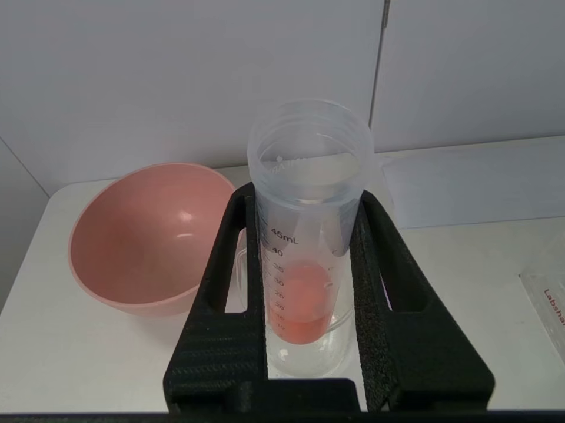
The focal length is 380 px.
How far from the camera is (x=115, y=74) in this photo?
0.353 metres

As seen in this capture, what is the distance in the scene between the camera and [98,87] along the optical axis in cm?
36.2

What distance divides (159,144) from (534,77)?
0.406 meters

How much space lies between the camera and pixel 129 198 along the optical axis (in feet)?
1.203

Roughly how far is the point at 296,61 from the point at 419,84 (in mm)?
133

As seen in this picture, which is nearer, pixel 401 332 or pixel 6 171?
pixel 401 332

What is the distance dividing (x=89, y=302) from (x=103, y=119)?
0.615 ft

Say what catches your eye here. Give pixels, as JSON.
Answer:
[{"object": "tube", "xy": [311, 153]}, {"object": "beaker", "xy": [311, 361]}]

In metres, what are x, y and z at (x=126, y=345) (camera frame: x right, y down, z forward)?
(-0.140, 0.120, 0.337)

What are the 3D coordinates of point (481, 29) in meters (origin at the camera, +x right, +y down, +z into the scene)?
(0.183, -0.168, 0.351)

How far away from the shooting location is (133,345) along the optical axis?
1.104 feet

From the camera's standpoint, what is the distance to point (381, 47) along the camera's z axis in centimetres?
36.0

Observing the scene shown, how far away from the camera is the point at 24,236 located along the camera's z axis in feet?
1.676

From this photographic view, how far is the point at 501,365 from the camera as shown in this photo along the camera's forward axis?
304 millimetres

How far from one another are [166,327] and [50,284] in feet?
0.449

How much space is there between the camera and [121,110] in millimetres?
384

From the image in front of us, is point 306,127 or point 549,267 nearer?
point 306,127

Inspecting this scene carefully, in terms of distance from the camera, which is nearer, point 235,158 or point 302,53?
point 302,53
